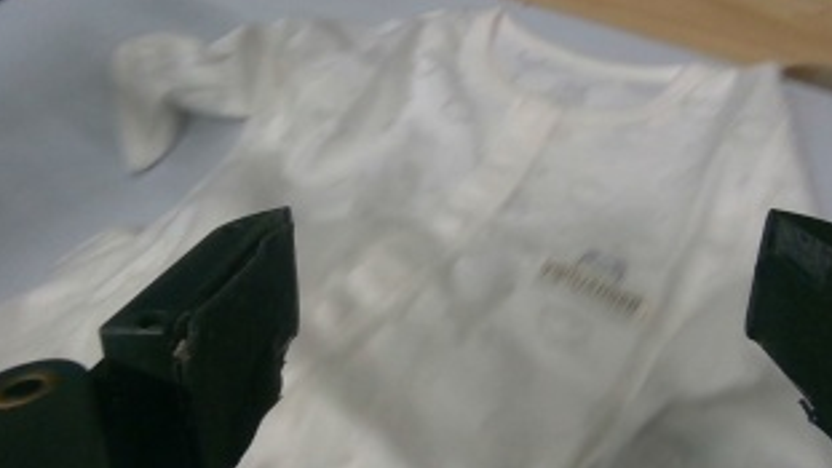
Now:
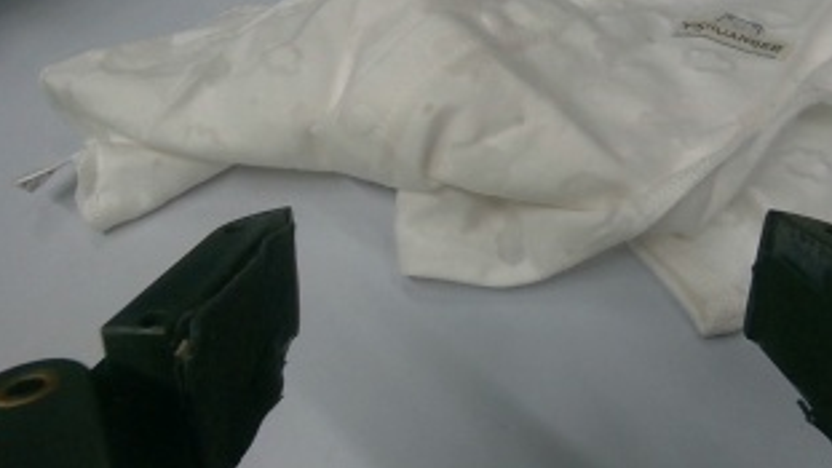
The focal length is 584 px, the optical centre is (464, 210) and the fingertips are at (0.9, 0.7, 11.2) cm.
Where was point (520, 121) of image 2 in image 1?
[346, 466]
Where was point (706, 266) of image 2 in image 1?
out of view
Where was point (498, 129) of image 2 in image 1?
out of view
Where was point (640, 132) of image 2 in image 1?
[479, 450]
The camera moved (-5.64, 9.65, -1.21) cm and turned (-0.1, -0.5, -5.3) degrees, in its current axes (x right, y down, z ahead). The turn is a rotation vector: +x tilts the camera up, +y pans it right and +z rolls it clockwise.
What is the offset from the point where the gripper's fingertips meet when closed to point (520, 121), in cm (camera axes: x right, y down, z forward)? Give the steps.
In image 1: (346, 466)
Lens distortion: small
Without the rotation = (346, 466) rotated by (0.1, 0.5, 5.3) degrees = (328, 453)
Shift in y = 453 − 121 = 332 px
Pixels from centre = 453 − 210 = 243 px
Depth = (focal length × move down − pixels from centre × move ahead) ÷ shift = (584 × 9.65 − 243 × (-1.21)) ÷ 332 = (5635.6 − (-294.03)) ÷ 332 = 5929.63 ÷ 332 = 17.9 cm
Right of the camera = (x − centre x) × depth ÷ focal length = (520 − 464) × 17.9 ÷ 584 = 1.7 cm
Down from the camera = (y − centre y) × depth ÷ focal length = (121 − 210) × 17.9 ÷ 584 = -2.7 cm
Offset = (right, down, depth) − fingertips = (1.7, -2.7, 17.9) − (0.9, 0.7, 11.2) = (0.8, -3.4, 6.7) cm
If I closed now, would that point be between the fingertips? no
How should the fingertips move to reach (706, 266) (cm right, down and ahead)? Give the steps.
In image 1: out of view, so can't triangulate
Depth by eye ≈ 17.6 cm
Right of the camera = (x − centre x) × depth ÷ focal length = (706 − 464) × 17.6 ÷ 584 = 7.3 cm
Down from the camera = (y − centre y) × depth ÷ focal length = (266 − 210) × 17.6 ÷ 584 = 1.7 cm
Offset = (right, down, depth) − fingertips = (7.3, 1.7, 17.6) − (0.9, 0.7, 11.2) = (6.4, 1.0, 6.4) cm
If I closed now, would that point be between the fingertips? no
